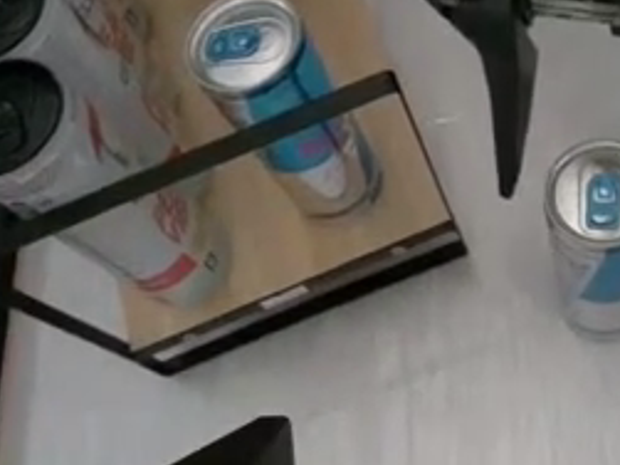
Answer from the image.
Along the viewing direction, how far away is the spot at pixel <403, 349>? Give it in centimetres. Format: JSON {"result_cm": 46.5}
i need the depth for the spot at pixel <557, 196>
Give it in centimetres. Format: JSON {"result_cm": 33.3}
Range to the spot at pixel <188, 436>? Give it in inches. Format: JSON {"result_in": 19.2}
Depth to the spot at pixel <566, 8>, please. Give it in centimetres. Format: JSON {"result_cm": 32.1}
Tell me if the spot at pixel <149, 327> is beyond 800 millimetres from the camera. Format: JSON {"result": false}
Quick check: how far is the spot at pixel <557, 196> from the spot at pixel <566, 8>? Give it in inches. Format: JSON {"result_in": 3.0}
